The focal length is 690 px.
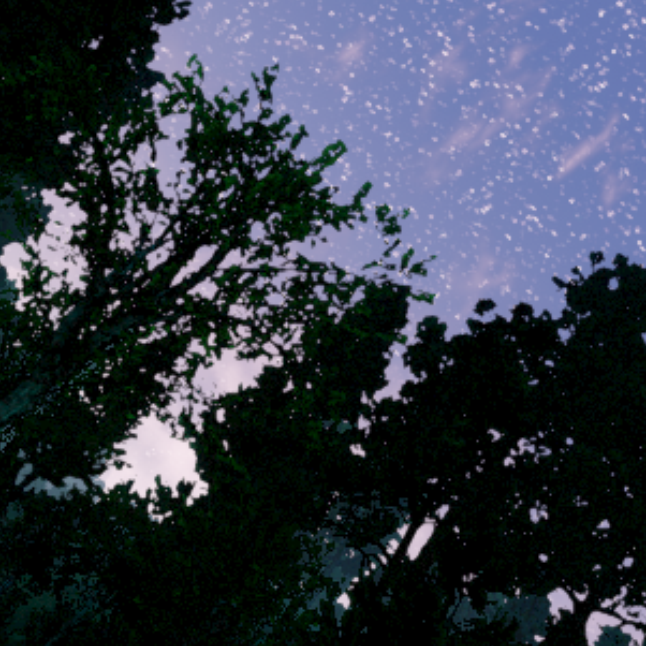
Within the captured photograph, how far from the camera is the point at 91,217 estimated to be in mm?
23034

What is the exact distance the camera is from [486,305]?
1225 inches

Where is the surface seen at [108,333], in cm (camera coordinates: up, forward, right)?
(-14, 2570, -767)

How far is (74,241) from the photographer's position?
115ft

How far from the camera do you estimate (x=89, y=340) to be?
23469 mm

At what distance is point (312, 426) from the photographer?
3045 centimetres

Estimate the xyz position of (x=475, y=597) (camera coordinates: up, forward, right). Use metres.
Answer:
(-7.85, 21.62, 4.57)

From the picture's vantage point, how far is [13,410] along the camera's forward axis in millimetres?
23789

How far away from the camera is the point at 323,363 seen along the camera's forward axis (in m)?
61.9

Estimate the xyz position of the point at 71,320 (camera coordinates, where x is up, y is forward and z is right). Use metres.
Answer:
(0.32, 25.11, -8.77)

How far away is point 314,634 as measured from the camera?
67.0ft

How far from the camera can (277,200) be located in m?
24.5
